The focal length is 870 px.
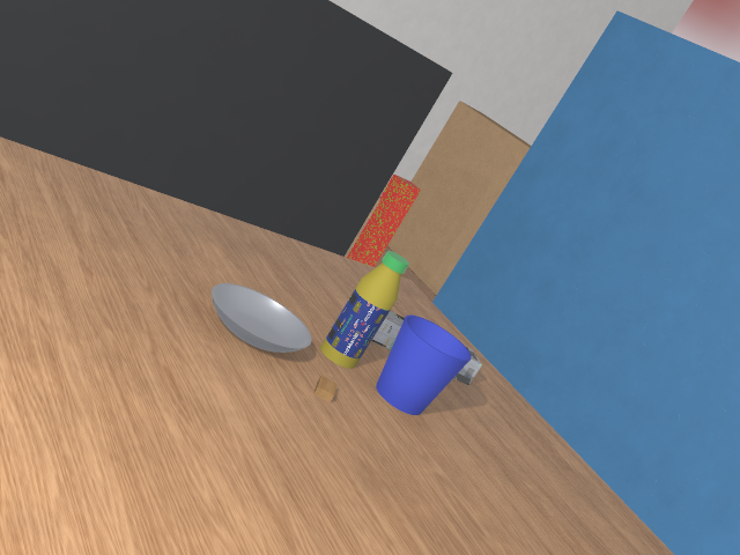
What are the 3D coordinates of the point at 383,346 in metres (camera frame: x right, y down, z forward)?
(0.018, 0.093, 1.173)

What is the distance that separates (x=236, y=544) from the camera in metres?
0.63

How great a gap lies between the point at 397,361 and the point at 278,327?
14.5 cm

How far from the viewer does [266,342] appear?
91.9cm

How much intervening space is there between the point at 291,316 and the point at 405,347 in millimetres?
140

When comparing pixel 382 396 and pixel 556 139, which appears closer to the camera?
pixel 382 396

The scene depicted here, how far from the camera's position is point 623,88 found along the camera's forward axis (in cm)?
142.7

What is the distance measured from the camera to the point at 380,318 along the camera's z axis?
1024 millimetres

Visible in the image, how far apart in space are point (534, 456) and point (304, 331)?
35.1cm

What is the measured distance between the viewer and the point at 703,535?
1.14 metres

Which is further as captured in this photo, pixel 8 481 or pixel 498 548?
pixel 498 548

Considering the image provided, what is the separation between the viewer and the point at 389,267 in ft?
3.31

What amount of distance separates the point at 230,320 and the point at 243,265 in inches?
10.00

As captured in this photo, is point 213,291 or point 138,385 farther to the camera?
point 213,291

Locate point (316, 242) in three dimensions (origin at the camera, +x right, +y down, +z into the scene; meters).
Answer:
(-0.105, -0.069, 1.698)

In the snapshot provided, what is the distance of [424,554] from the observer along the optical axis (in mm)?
760

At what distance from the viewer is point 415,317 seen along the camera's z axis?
3.429 ft
